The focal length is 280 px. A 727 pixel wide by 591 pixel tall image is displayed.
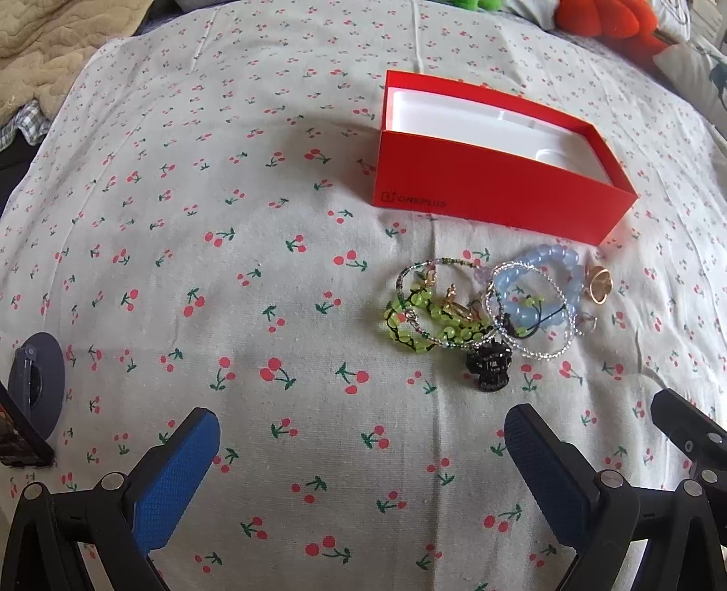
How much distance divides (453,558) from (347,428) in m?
0.08

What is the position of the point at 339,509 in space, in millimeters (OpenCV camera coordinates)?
(-11, 87, 124)

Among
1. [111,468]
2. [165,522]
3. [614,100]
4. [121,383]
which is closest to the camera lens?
[165,522]

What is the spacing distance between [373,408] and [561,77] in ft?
1.65

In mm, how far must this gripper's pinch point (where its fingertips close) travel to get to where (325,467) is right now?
39

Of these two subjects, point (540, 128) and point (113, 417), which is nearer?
point (113, 417)

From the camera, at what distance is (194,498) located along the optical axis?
0.12 metres

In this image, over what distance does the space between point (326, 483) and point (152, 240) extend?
184 mm

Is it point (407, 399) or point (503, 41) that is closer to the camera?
point (407, 399)

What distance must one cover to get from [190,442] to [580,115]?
480 millimetres

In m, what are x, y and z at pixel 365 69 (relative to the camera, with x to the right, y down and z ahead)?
(0.001, -0.253, 0.294)

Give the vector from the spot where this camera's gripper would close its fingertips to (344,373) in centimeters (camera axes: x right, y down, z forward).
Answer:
(-0.9, -0.3, 2.7)

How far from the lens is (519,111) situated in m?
0.21

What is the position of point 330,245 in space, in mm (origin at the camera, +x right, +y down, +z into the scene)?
(-20, -35, 192)

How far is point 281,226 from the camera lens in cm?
19.4

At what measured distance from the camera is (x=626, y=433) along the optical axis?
0.14 metres

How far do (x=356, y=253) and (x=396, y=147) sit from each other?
0.07m

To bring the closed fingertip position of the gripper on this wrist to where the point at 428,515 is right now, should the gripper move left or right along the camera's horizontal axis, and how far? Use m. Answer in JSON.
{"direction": "right", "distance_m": 0.028}

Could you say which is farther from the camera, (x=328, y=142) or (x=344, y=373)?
(x=328, y=142)

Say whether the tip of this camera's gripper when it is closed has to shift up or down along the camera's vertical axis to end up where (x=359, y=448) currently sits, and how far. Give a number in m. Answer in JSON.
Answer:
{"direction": "down", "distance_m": 0.028}

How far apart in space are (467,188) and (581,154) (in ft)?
0.41

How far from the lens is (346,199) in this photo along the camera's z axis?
0.20 metres

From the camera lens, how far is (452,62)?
0.32m

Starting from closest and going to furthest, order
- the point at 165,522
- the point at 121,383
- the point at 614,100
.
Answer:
the point at 165,522 → the point at 121,383 → the point at 614,100

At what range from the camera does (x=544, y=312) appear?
183 mm

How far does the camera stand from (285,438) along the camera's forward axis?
13.9 centimetres

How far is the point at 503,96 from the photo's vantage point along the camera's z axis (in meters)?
0.21
